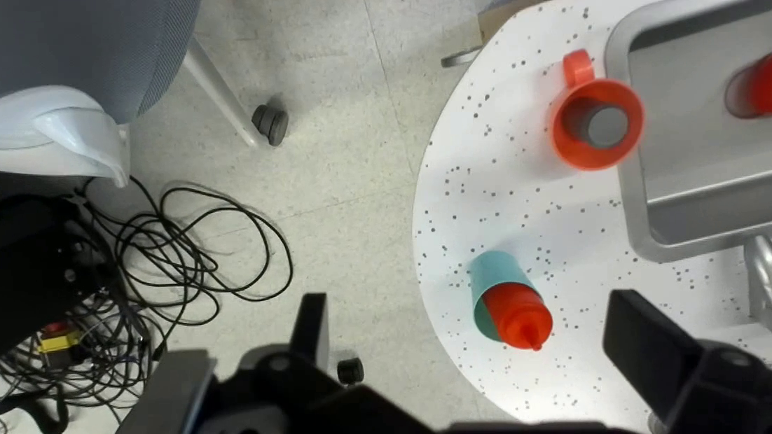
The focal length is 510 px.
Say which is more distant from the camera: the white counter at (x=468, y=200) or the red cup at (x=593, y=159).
white counter
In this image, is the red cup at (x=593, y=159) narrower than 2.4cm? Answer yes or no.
no
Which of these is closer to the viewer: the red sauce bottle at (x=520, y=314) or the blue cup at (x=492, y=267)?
red sauce bottle
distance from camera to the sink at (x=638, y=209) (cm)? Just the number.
37.6
